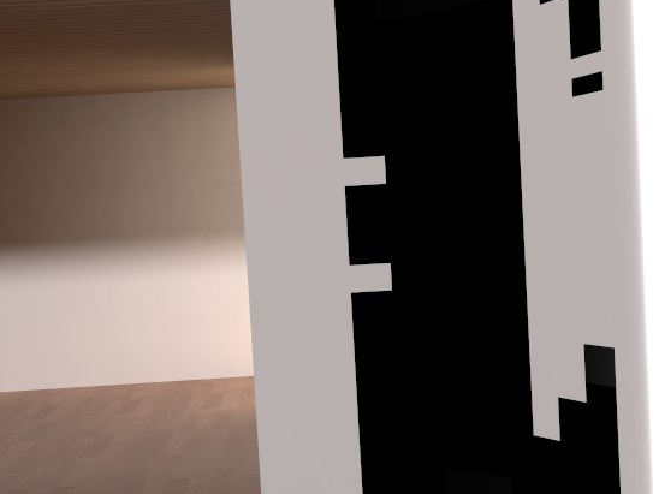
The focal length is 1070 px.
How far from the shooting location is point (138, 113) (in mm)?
9863

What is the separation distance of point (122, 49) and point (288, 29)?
3701 millimetres

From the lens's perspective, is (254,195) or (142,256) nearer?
(254,195)

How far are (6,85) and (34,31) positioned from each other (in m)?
2.83

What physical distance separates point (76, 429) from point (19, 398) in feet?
5.53

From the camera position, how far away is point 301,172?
355 centimetres

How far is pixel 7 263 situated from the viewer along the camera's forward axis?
991 cm

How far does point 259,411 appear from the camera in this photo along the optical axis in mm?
3596

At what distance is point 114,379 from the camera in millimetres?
9992

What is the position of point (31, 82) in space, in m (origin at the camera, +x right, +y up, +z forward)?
(-2.38, 1.32, 8.56)

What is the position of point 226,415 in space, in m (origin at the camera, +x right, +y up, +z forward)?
(-0.80, -1.31, 8.33)

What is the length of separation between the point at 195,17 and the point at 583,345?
10.5ft

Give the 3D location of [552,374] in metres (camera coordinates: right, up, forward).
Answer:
(0.76, -0.43, 3.61)

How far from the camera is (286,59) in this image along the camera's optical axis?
353 cm

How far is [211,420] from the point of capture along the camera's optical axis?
819cm

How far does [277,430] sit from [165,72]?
5322 millimetres

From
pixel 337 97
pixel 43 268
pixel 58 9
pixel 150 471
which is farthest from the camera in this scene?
pixel 43 268

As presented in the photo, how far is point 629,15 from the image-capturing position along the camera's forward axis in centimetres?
355

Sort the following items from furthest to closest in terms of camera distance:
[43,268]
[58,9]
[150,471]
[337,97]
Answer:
1. [43,268]
2. [150,471]
3. [58,9]
4. [337,97]

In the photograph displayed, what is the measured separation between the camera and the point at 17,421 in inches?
338

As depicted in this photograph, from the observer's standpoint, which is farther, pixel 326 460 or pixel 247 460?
pixel 247 460

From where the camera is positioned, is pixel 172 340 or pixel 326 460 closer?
pixel 326 460

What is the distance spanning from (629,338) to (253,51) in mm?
1596
